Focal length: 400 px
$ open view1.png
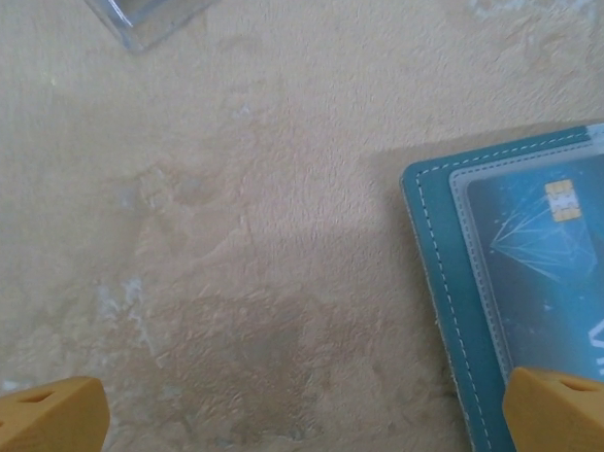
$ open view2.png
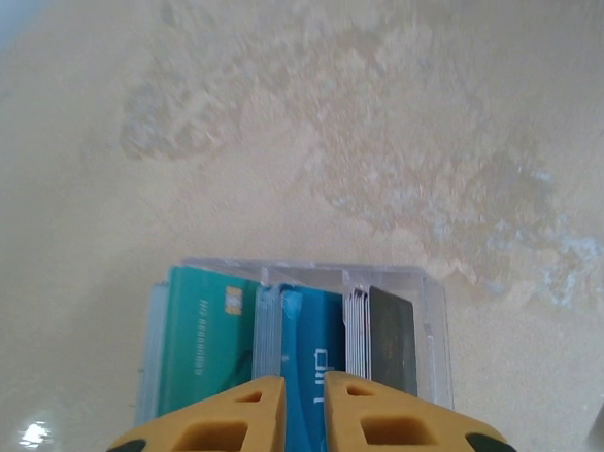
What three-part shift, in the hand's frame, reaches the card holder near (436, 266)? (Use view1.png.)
Roughly 3.7 cm right, 1.8 cm up and 2.7 cm forward.
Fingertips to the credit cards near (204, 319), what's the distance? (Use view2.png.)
I estimate 6.9 cm.
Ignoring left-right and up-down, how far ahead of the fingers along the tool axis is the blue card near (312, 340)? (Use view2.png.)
5.9 cm from the fingertips.
